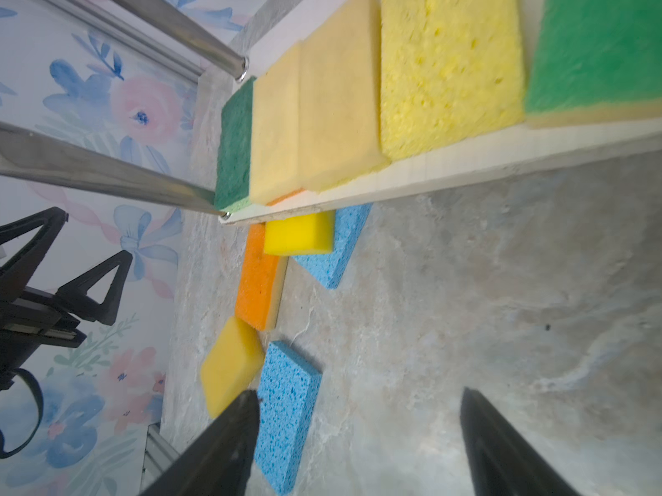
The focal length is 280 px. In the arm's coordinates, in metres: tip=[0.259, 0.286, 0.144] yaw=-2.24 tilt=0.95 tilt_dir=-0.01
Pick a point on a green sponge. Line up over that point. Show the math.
Green sponge: at (634, 56)
Where the gripper would land: (479, 359)
Gap right in the picture ~ 0.089 m
Gap up in the picture ~ 0.109 m
Picture right, in the arm's axes = (cos(yaw), sin(yaw)) = (cos(-2.24), sin(-2.24)) = (-0.620, -0.784)
Picture up, in the arm's axes = (-sin(yaw), cos(yaw)) = (0.784, -0.620)
Move = gap right * picture right + gap up * picture up = 0.089 * (-0.620, -0.784) + 0.109 * (0.784, -0.620) = (0.030, -0.137) m
Target = tip + move = (0.259, 0.286) + (0.030, -0.137) = (0.289, 0.149) m
Length of the move = sqrt(0.030**2 + (-0.137)**2) = 0.140 m
Lined up before moving (within 0.02 m)? 0.140 >= 0.02, so no
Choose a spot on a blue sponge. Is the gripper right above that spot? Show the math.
Blue sponge: at (326, 266)
Where the gripper would land: (479, 359)
Gap right in the picture ~ -0.136 m
Gap up in the picture ~ 0.074 m
Picture right, in the arm's axes = (cos(yaw), sin(yaw)) = (cos(-2.24), sin(-2.24)) = (-0.620, -0.784)
Picture up, in the arm's axes = (-sin(yaw), cos(yaw)) = (0.784, -0.620)
Move = gap right * picture right + gap up * picture up = -0.136 * (-0.620, -0.784) + 0.074 * (0.784, -0.620) = (0.142, 0.061) m
Target = tip + move = (0.259, 0.286) + (0.142, 0.061) = (0.401, 0.347) m
Length of the move = sqrt(0.142**2 + 0.061**2) = 0.155 m
Lined up (within 0.02 m)? 0.155 >= 0.02, so no
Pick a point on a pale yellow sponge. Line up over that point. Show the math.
Pale yellow sponge: at (451, 42)
Where the gripper would land: (479, 359)
Gap right in the picture ~ 0.029 m (as if seen from straight overhead; perspective puts the point's pixel left of the landing spot)
Gap up in the picture ~ 0.157 m
Picture right, in the arm's axes = (cos(yaw), sin(yaw)) = (cos(-2.24), sin(-2.24)) = (-0.620, -0.784)
Picture up, in the arm's axes = (-sin(yaw), cos(yaw)) = (0.784, -0.620)
Move = gap right * picture right + gap up * picture up = 0.029 * (-0.620, -0.784) + 0.157 * (0.784, -0.620) = (0.105, -0.120) m
Target = tip + move = (0.259, 0.286) + (0.105, -0.120) = (0.364, 0.166) m
Length of the move = sqrt(0.105**2 + (-0.120)**2) = 0.159 m
Lined up before moving (within 0.02 m)? 0.159 >= 0.02, so no
